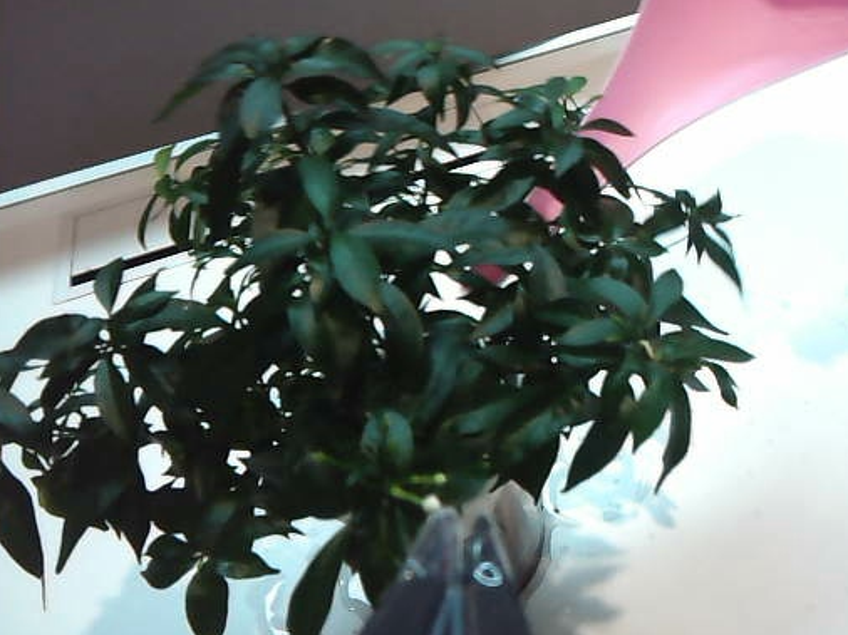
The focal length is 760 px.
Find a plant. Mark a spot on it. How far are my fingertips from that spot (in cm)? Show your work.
Where the fingertips would meet: pixel (462, 544), depth ≈ 9.5 cm
Plant: pixel (406, 334), depth ≈ 17.8 cm
Ahead = object depth − fingertip depth = 17.8 − 9.5 = 8.3 cm
Right of the fingertips ≈ -2.1 cm
Down from the fingertips ≈ -1.6 cm
Total distance = √(ahead² + right² + down²) = √(8.3² + (-2.1)² + (-1.6)²) = 8.7 cm
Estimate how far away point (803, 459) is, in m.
0.465
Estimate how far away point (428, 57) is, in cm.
27.3
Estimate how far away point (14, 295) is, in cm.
63.2
